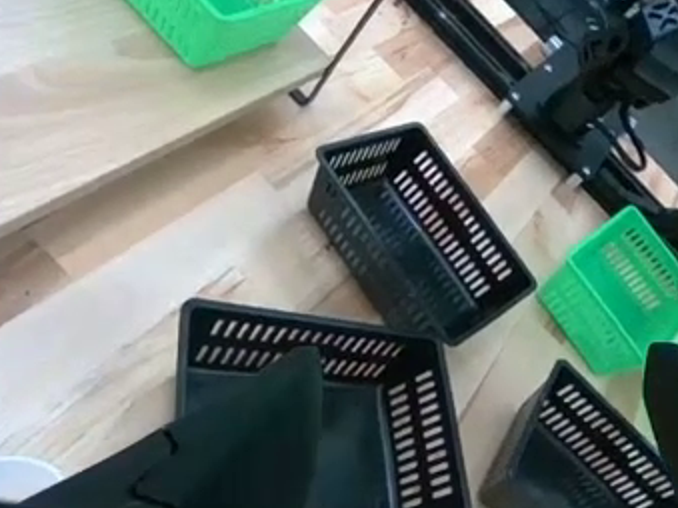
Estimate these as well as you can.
How far off is the black slotted basket @ (389, 485) from the hand's fingertips? Round it.
30 cm
